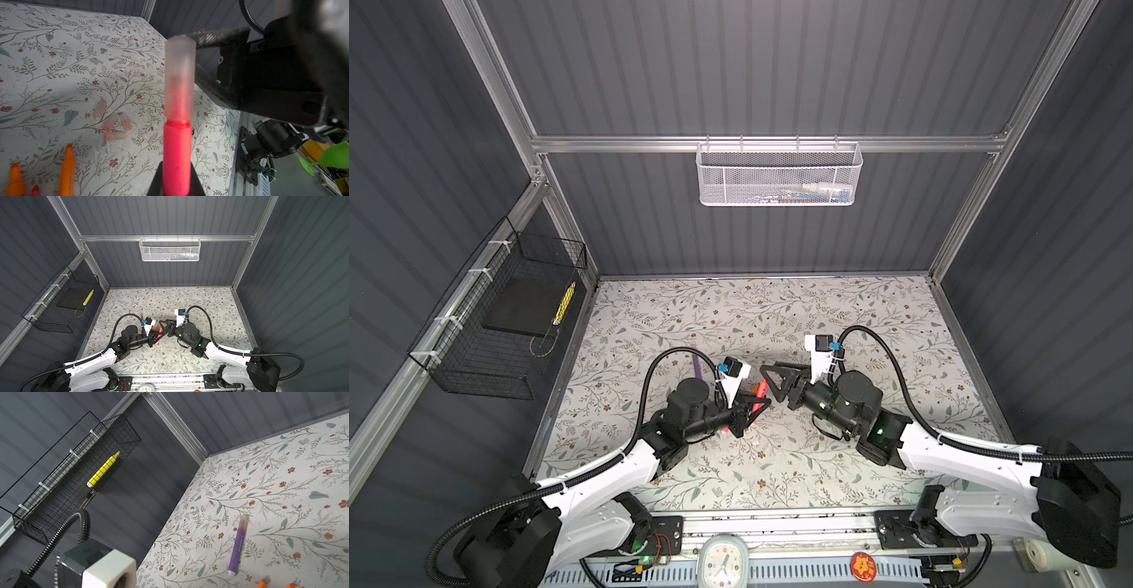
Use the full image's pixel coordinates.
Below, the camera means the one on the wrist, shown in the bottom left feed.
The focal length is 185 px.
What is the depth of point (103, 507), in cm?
63.6
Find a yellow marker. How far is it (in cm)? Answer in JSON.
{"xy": [101, 472], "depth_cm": 48.9}
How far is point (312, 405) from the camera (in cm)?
46.5
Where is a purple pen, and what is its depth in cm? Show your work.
Position in the image: (236, 550)
Edges: (231, 574), (246, 515)
Size in the image = √((246 - 231)² + (574 - 515)²) = 61 px
Real size ≈ 13.4 cm
Distance = focal length × real size / size in the image = 185 × 13.4 / 61 = 40.6 cm
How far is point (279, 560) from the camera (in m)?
0.317
